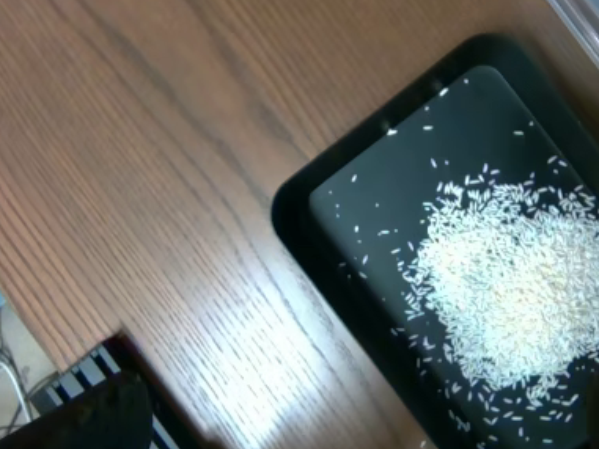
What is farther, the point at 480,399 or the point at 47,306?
the point at 47,306

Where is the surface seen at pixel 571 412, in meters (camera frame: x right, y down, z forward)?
(0.184, 0.128, 0.326)

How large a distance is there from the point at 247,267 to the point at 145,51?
6.91 inches

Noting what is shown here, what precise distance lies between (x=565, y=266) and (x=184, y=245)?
0.27m

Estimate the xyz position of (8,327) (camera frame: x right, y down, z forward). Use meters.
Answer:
(-0.696, 0.248, 1.327)

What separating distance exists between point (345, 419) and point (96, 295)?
21.0cm

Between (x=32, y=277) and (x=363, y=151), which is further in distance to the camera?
(x=32, y=277)

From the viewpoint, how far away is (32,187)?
1.375ft

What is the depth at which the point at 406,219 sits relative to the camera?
345 mm

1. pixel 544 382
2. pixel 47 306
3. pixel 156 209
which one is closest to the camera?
pixel 544 382

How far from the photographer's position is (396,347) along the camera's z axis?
35.4 cm

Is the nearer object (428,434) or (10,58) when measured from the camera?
(428,434)

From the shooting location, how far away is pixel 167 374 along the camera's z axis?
1.320 feet

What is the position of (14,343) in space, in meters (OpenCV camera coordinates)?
(-0.682, 0.287, 1.328)

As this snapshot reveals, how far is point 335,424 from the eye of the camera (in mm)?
372

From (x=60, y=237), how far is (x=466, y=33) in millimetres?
336

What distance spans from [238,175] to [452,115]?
0.513 feet

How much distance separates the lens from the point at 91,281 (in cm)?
41.2

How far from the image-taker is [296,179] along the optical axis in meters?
0.35

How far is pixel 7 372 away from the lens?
1.34 m

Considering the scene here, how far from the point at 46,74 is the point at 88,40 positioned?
0.142 ft

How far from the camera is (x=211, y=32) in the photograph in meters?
0.37

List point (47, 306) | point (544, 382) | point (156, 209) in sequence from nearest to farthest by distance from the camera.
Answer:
1. point (544, 382)
2. point (156, 209)
3. point (47, 306)
